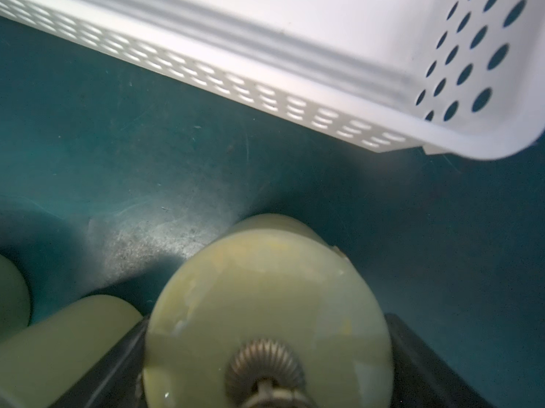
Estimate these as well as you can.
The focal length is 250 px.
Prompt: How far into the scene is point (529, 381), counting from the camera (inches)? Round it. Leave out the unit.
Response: 7

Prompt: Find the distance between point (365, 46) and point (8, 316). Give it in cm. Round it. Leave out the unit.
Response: 29

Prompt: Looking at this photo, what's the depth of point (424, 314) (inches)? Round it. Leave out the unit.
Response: 7

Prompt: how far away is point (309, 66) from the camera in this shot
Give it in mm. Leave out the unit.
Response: 162

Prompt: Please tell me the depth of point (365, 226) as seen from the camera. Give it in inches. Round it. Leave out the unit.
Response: 7

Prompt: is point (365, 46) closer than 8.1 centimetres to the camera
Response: no

